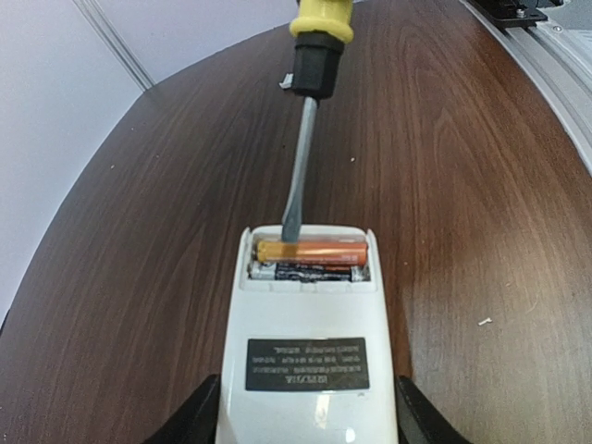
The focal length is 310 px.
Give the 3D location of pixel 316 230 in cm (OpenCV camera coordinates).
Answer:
(0.5, 0.0, 12.8)

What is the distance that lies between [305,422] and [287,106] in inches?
10.98

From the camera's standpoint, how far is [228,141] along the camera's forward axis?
295 mm

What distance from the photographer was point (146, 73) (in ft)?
2.224

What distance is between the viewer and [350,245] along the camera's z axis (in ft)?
0.397

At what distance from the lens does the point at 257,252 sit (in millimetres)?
122

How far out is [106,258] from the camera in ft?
0.894

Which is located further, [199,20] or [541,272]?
[199,20]

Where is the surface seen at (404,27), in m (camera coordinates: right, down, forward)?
(0.124, -0.251, 0.313)

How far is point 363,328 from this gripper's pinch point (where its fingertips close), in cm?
2.8

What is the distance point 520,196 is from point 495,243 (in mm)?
35

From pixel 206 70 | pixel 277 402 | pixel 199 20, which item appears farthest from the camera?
pixel 199 20

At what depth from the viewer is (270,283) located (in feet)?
0.353

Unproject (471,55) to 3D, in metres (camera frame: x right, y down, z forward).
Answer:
(0.157, -0.165, 0.232)

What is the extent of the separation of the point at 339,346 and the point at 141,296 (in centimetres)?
18.8

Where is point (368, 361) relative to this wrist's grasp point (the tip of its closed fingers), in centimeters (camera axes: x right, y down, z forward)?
(1.8, -1.4, -0.6)

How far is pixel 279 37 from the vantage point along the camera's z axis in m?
0.456

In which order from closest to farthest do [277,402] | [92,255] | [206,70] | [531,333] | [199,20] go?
[277,402] → [531,333] → [92,255] → [206,70] → [199,20]

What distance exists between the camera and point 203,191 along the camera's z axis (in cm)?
26.1

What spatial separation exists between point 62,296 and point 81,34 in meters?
0.640

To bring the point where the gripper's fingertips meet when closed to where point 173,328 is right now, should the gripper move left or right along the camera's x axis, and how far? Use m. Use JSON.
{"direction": "left", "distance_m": 0.087}

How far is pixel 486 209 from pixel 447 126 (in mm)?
76

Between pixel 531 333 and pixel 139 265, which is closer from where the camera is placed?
pixel 531 333

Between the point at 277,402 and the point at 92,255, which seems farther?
the point at 92,255

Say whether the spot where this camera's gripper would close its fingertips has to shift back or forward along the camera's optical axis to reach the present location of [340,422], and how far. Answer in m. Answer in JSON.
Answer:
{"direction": "back", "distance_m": 0.018}

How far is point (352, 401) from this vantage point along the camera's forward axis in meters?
0.079
